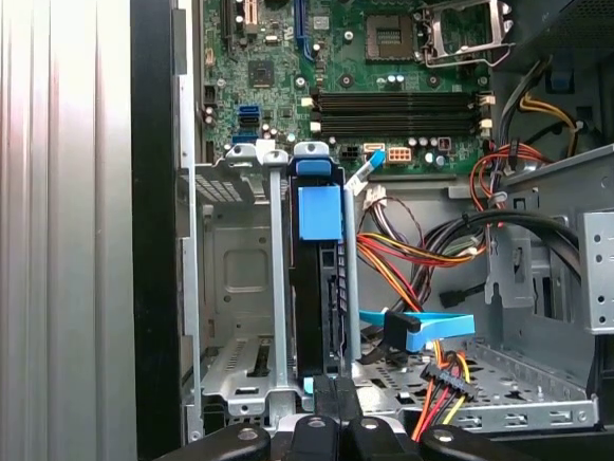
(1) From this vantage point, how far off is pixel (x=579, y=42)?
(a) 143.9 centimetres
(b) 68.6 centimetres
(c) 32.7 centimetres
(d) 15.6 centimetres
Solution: c
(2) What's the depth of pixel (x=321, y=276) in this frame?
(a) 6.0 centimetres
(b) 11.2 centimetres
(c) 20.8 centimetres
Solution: c
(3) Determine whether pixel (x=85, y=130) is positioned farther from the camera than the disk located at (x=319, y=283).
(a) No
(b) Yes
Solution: b
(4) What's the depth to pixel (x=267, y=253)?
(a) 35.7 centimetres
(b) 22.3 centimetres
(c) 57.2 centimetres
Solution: a
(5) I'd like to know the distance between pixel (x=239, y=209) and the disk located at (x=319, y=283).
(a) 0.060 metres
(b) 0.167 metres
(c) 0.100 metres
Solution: b
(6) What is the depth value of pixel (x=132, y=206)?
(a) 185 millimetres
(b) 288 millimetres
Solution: a
